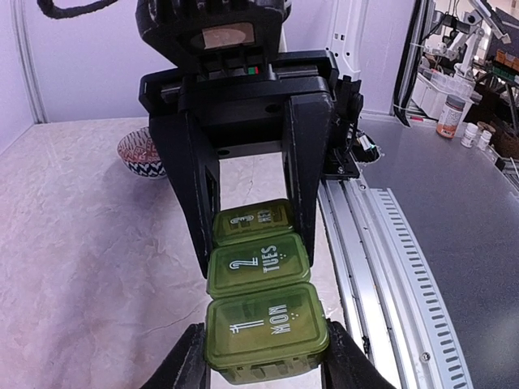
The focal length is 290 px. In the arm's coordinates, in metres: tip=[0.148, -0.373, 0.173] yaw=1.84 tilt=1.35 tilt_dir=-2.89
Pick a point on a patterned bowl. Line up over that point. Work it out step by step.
Patterned bowl: pixel (135, 149)
Where the gripper would land: (263, 336)
Offset right in the image ≈ -0.201 m
Offset up in the image ≈ 0.355 m
Image right, in the arm's axes = (cos(yaw), sin(yaw)) = (cos(1.84), sin(1.84)) = (-0.266, 0.964)
Image up, in the arm's axes = (-sin(yaw), cos(yaw)) = (-0.964, -0.266)
Move = offset right × image right + offset up × image up = -0.201 × (-0.266, 0.964) + 0.355 × (-0.964, -0.266) = (-0.289, -0.288) m
Goal = tip + move = (0.148, -0.373) + (-0.289, -0.288) = (-0.141, -0.661) m
Length of the move = √((-0.289)² + (-0.288)²) = 0.408 m
Already lined up (within 0.02 m)? 0.408 ≥ 0.02, so no
